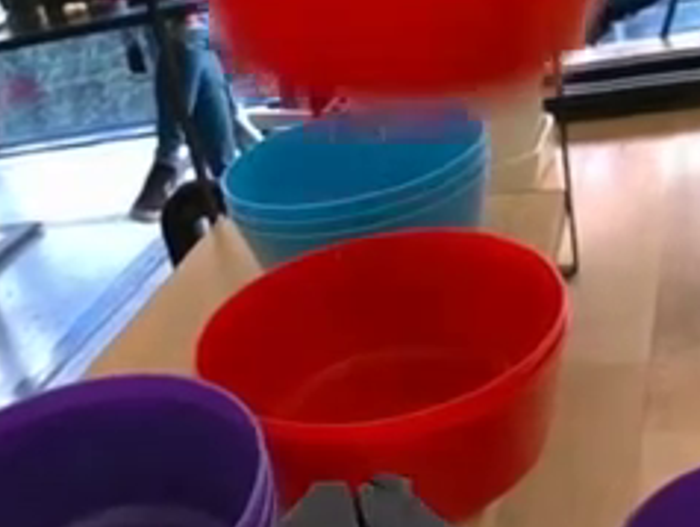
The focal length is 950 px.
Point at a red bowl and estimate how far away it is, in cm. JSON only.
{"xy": [383, 345], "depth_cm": 37.4}
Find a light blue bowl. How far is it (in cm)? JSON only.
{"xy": [286, 245], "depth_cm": 39.4}
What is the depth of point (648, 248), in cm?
51.2
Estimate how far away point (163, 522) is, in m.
0.30
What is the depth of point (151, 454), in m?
0.30
